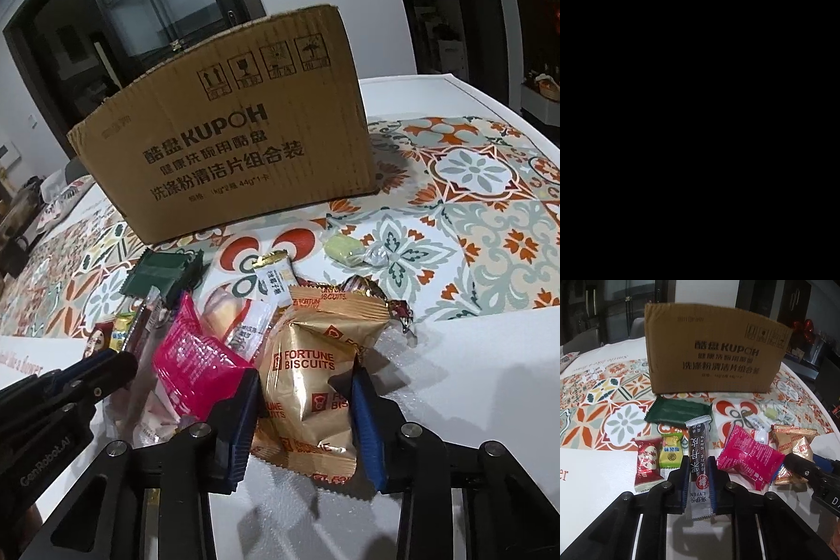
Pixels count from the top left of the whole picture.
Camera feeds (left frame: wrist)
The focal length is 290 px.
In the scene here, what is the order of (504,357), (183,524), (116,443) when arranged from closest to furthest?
(183,524)
(116,443)
(504,357)

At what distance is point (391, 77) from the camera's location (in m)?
0.465

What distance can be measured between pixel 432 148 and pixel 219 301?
9.68 inches

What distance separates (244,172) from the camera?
20.9 centimetres

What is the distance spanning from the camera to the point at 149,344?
0.195 m

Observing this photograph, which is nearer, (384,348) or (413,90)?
(384,348)

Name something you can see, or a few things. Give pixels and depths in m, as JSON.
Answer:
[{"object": "round white table", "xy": [535, 374], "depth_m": 0.094}, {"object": "box", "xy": [230, 129], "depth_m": 0.180}, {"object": "pale green wrapped candy", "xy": [346, 250], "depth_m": 0.174}]

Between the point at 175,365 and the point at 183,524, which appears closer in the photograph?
the point at 183,524

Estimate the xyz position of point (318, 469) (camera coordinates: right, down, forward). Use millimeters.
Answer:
(12, 64, 83)

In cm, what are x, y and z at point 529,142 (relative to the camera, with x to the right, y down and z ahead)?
(27.4, -16.4, 20.5)

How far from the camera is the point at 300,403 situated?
3.66 inches

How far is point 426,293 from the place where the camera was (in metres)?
0.147

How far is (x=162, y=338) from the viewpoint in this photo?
195 mm

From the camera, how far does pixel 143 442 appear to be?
14.7cm

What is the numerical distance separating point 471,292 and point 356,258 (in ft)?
0.239

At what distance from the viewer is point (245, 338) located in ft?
0.516

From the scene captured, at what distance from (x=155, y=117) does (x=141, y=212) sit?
9.9cm

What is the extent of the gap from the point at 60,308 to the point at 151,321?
22.8 centimetres
